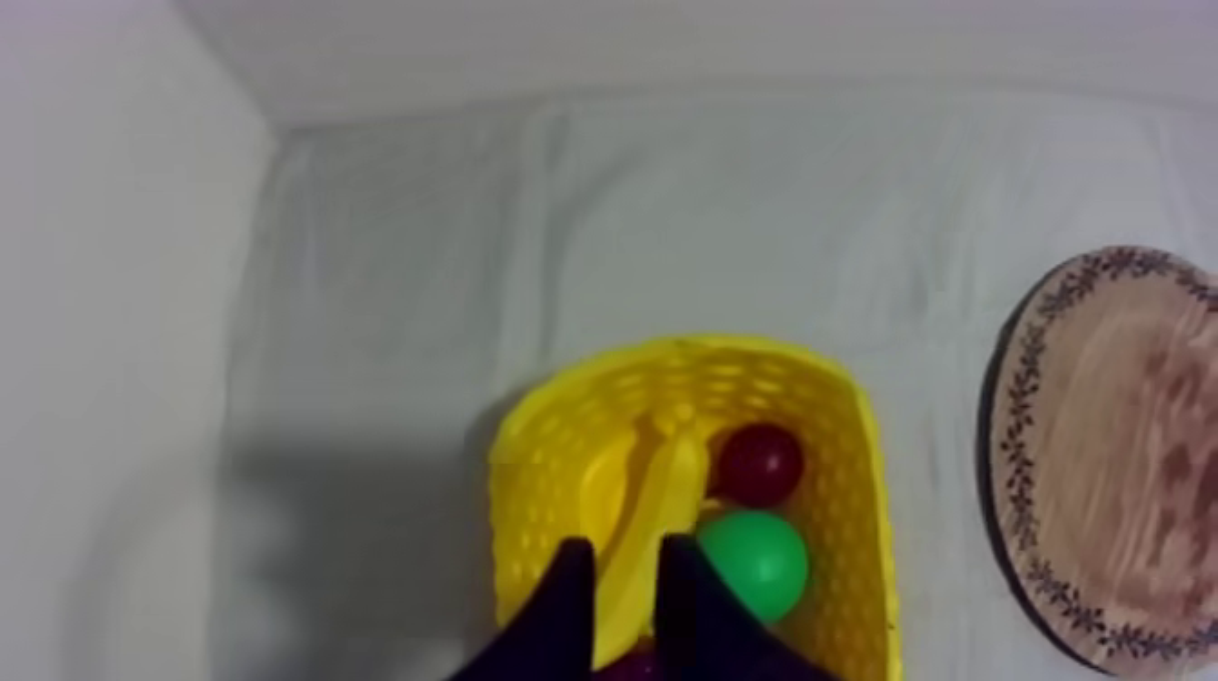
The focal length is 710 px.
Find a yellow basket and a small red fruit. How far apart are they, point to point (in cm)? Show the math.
Yellow basket: at (544, 453), depth ≈ 36.7 cm
Small red fruit: at (760, 466), depth ≈ 37.6 cm
Gap across the image ≈ 11.7 cm
Depth gap = 37.6 − 36.7 = 0.9 cm
Distance = √(gap across the image² + depth gap²) = √(11.7² + 0.9²) = 11.7 cm
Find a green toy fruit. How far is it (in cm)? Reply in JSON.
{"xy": [756, 562], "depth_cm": 34.1}
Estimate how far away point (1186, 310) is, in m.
0.400
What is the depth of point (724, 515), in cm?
37.7
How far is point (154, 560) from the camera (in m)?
0.367
